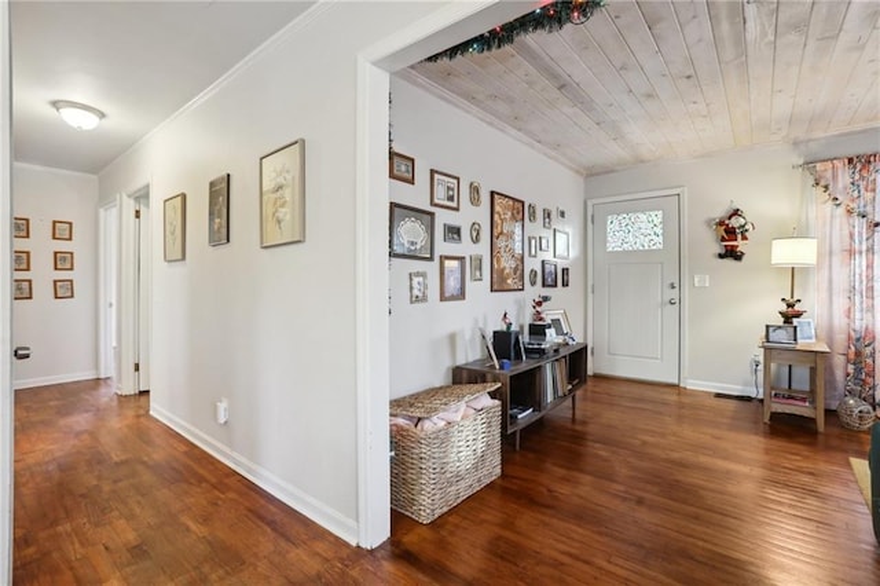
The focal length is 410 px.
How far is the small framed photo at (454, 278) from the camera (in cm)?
278.1
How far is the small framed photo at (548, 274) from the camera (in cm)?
401.6
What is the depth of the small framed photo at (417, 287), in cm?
252.9
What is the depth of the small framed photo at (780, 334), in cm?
323.0
